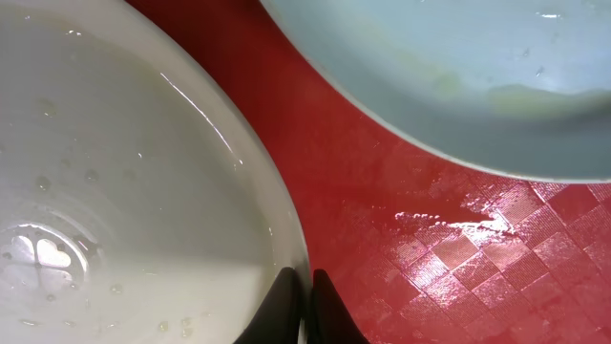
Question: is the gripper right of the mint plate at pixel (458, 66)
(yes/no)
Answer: No.

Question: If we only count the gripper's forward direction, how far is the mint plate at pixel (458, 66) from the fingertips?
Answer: That'd be 1.6 cm.

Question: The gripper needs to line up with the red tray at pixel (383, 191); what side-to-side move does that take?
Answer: About 2.6 cm right, I think.

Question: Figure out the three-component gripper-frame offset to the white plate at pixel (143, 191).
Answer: I'd say 4.9 cm left, 2.5 cm up and 1.3 cm forward.

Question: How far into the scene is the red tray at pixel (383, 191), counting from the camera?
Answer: It's roughly 10.1 cm from the lens.

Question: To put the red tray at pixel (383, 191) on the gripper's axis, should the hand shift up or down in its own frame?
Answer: For pointing at the red tray at pixel (383, 191), the required vertical shift in the gripper's frame is up.

